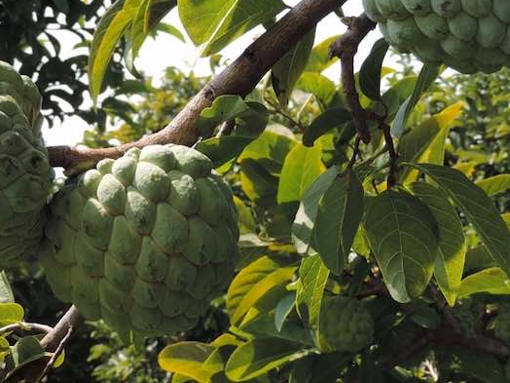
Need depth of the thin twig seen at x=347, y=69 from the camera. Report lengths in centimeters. 56.5
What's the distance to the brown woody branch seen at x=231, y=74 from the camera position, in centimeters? 54.1
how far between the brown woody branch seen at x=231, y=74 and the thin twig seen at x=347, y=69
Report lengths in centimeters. 5.7
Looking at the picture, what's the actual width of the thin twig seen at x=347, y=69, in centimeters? 0.6
